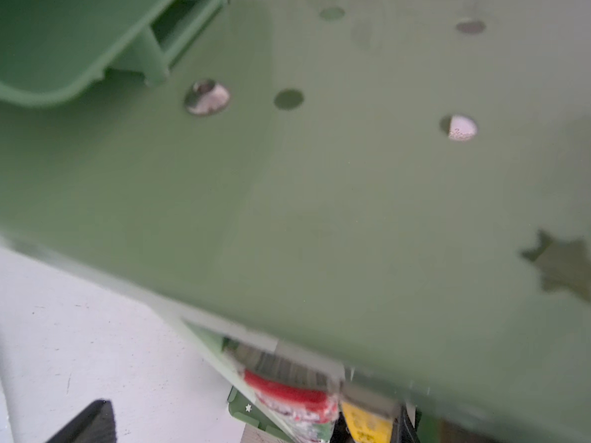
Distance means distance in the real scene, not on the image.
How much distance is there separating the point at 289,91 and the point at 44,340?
192 mm

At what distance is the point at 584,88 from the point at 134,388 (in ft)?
1.006

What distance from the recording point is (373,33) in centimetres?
7.5

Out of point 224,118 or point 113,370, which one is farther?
point 113,370

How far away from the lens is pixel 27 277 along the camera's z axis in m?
0.159

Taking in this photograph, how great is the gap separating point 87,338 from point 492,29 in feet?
0.790

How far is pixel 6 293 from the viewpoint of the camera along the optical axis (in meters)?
0.151

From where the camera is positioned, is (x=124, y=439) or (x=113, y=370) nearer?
(x=113, y=370)

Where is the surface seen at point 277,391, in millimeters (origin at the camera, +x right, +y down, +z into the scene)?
(-5, 38, 80)

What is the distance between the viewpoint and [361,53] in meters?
0.072

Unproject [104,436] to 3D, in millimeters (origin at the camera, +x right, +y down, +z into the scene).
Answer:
(-51, 53, 86)

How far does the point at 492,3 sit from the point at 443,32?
15 millimetres

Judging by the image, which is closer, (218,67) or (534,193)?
(534,193)

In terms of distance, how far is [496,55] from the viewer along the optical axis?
6.9cm

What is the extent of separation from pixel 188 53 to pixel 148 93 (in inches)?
0.55

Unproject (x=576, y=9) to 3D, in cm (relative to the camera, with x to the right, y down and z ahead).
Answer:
(5.9, -4.2, 7.5)

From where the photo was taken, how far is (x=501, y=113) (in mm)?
61

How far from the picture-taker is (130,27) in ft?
0.202

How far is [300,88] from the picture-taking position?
2.63 inches

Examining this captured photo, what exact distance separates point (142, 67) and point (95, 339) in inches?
7.91

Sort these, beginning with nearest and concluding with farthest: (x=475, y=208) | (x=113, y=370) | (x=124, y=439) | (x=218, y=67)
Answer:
(x=475, y=208) → (x=218, y=67) → (x=113, y=370) → (x=124, y=439)

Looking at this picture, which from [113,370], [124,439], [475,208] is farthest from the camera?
[124,439]

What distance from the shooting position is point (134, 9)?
0.065 metres
